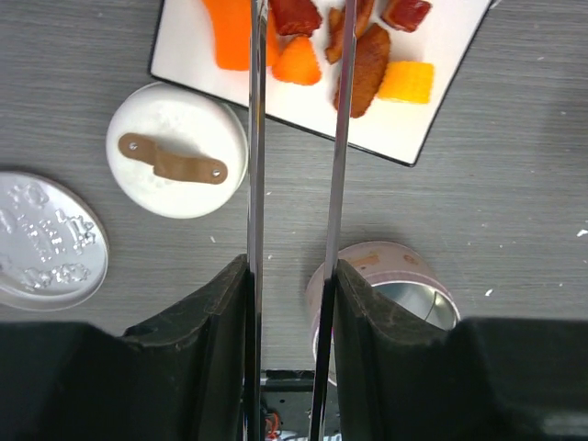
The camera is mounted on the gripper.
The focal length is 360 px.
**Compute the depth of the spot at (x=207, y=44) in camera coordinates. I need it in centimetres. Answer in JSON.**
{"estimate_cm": 25}

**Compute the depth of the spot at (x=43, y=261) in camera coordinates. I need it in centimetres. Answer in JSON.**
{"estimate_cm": 33}

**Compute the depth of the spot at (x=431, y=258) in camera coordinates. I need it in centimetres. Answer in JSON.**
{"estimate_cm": 36}

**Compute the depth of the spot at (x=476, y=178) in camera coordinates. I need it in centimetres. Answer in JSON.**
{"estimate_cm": 33}

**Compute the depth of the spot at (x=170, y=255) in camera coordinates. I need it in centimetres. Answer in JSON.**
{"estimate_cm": 34}

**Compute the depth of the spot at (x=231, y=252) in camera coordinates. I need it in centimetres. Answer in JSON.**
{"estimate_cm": 34}

